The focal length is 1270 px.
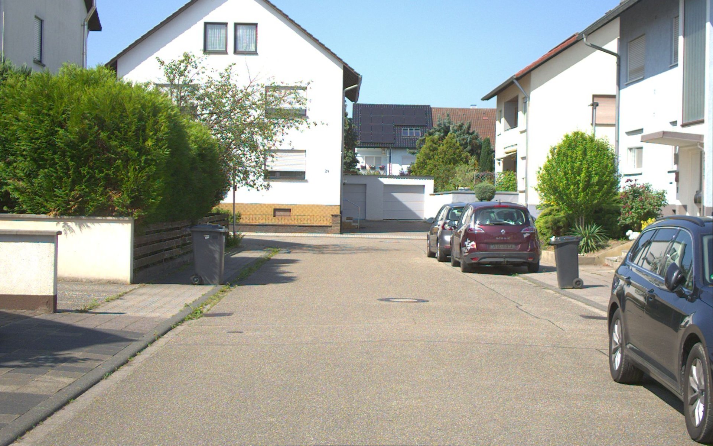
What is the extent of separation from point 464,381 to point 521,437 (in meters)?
2.55

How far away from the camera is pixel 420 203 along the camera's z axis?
76.3 meters

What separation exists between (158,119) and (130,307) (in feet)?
16.6

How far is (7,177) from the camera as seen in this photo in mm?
23218

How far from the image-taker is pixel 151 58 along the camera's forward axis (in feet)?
186

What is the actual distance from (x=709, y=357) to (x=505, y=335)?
671 cm

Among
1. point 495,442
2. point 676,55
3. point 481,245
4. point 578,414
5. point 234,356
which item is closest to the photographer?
point 495,442

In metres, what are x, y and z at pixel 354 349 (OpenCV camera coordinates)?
(0.00, 1.34, 13.14)

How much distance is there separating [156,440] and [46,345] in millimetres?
4732

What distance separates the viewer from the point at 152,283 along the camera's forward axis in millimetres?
22452

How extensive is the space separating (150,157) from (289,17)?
3584 cm

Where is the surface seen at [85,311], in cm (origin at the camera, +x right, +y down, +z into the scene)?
(-356, 122, 1687)

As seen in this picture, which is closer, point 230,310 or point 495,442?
point 495,442

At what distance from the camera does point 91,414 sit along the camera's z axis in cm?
911

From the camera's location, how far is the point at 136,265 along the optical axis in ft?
72.1

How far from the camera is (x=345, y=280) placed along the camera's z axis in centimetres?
2486

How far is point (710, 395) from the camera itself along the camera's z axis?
834 cm

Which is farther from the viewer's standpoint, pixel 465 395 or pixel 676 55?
pixel 676 55

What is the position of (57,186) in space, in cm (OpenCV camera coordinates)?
(-511, -56, 2195)

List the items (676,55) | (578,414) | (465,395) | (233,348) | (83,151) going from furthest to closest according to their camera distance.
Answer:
(676,55) > (83,151) > (233,348) > (465,395) > (578,414)

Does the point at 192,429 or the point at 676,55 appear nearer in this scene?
the point at 192,429

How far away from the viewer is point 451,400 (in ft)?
32.3

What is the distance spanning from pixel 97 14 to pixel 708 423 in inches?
1465
